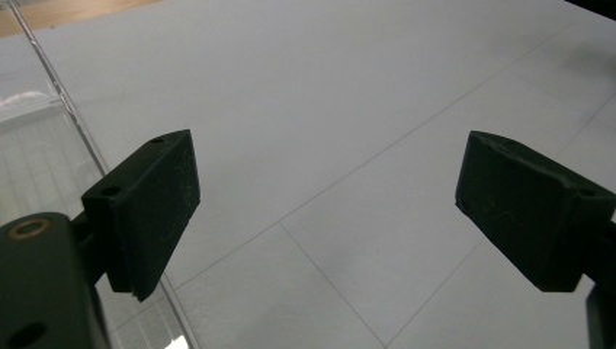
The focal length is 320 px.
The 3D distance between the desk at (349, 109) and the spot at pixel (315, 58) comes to 8 cm.
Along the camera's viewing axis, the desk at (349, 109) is 27 cm out.
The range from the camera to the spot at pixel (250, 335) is 16 cm.
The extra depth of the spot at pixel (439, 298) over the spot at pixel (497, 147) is 10 cm.
